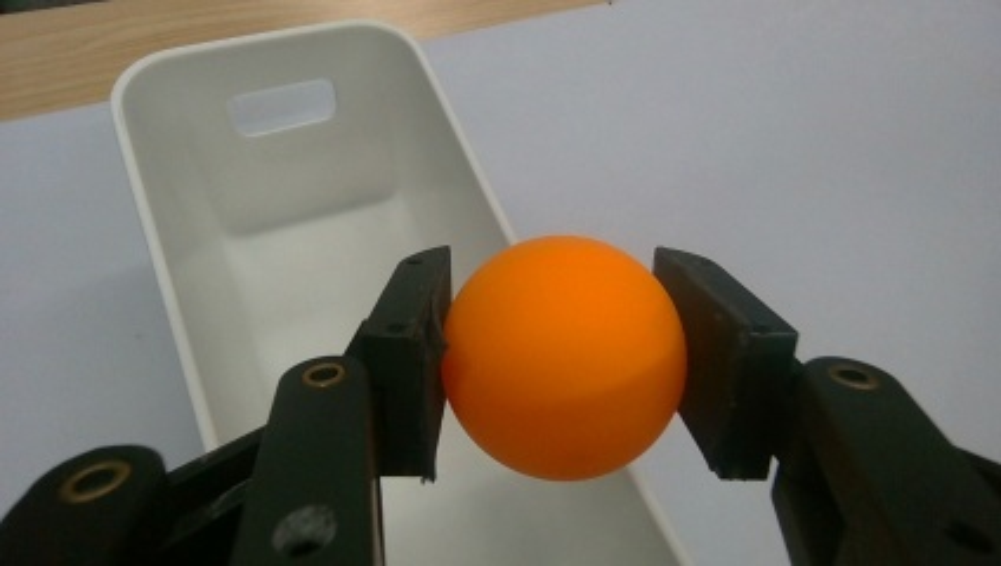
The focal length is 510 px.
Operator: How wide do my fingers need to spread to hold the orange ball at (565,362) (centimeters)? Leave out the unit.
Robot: 4.2
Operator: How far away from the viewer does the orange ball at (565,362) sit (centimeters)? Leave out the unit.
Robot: 8.1
